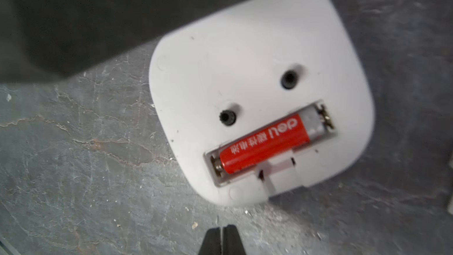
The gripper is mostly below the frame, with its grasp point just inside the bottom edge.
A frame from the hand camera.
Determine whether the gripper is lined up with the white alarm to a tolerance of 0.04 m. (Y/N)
N
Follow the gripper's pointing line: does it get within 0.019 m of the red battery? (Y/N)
N
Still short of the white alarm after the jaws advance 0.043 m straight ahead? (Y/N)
N
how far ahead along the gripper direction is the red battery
about 0.015 m
